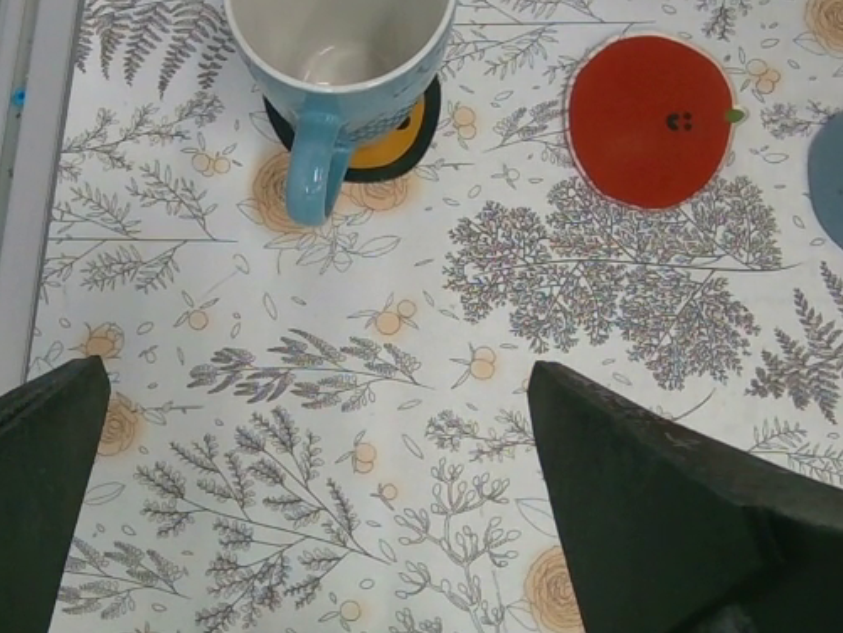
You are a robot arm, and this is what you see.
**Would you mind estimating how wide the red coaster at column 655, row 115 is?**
About 8 cm.

